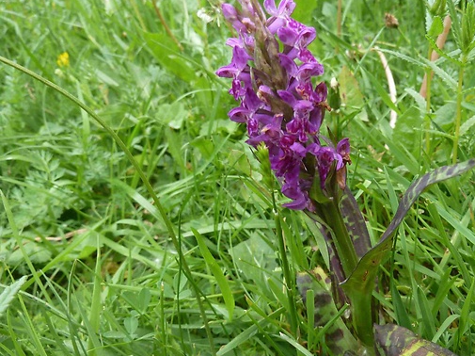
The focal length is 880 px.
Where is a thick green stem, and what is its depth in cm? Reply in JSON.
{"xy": [349, 267], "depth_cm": 32.8}
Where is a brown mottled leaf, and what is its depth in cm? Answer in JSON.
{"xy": [326, 310], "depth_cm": 35.6}
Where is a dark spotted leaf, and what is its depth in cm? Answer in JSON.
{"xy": [386, 240], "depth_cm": 29.9}
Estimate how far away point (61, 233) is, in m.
0.471
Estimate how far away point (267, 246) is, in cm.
41.7
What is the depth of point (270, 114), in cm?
30.4
